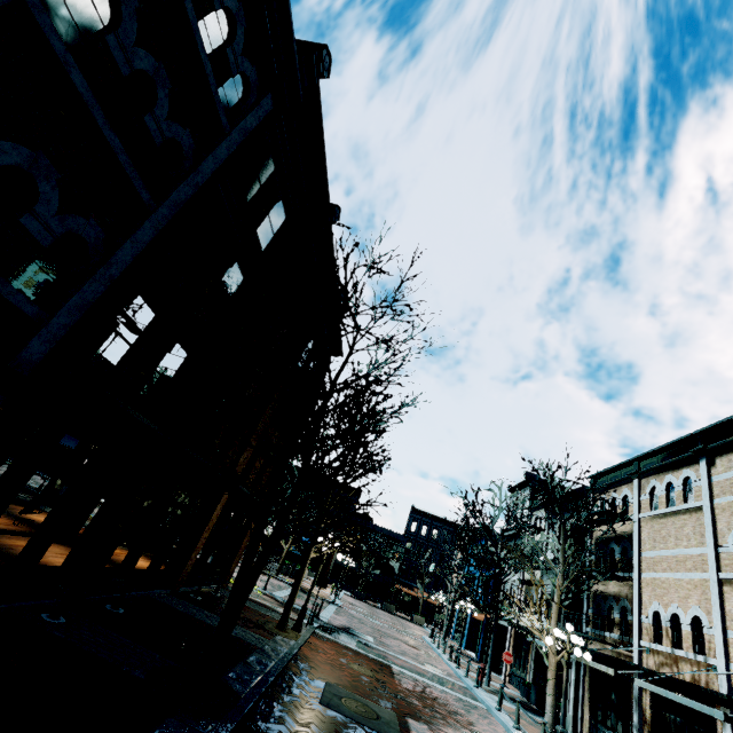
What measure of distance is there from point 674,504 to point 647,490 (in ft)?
5.06

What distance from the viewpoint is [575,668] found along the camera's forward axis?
17.4 metres

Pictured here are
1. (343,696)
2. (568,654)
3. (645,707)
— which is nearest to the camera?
(343,696)

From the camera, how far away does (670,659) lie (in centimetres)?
1311

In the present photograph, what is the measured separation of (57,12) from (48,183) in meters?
1.99

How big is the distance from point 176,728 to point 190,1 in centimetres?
1100

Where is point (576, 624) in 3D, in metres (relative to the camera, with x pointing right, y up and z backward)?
(9.60, -11.79, -16.73)

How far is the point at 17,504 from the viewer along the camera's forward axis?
643 inches

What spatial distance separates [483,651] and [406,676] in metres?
19.5

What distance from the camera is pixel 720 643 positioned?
11391mm

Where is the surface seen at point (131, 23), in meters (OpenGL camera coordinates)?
(-3.27, 4.77, -5.09)

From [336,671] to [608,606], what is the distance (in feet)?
44.3

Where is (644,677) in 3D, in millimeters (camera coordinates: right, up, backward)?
(10586, -11852, -13969)

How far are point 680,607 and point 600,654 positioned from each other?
5.17 meters

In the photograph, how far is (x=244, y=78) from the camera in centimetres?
768

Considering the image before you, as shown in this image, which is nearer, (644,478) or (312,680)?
(312,680)

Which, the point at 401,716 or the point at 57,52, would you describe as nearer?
the point at 57,52

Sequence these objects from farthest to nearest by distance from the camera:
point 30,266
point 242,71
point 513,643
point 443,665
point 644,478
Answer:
point 513,643, point 443,665, point 644,478, point 242,71, point 30,266

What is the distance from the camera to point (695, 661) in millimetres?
12172

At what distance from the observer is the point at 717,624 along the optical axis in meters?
11.7

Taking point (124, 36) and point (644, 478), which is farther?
point (644, 478)

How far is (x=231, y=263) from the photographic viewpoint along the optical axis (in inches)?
408

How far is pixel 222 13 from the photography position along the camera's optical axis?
6746 mm
